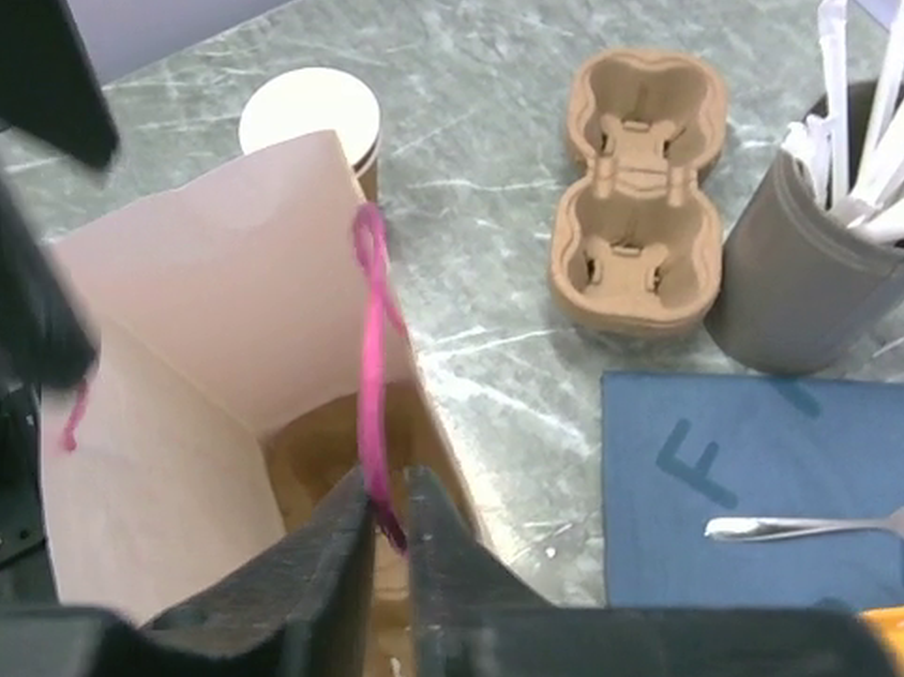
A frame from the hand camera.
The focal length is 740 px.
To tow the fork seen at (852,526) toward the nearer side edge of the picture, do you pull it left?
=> no
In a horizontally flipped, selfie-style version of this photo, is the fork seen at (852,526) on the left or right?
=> left
